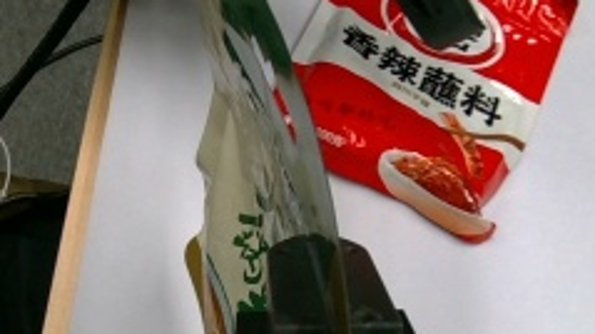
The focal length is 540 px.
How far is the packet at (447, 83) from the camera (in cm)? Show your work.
True span ≈ 15.4 cm
Edges: (304, 30), (533, 115)
Apparent span = sqrt((533 - 304)^2 + (115 - 30)^2) = 244 px
Distance from the camera = focal length * true span / apparent span = 540 * 15.4 / 244 = 34.1 cm
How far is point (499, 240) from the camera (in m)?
0.311
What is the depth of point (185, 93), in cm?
32.1
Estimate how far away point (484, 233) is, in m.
0.301
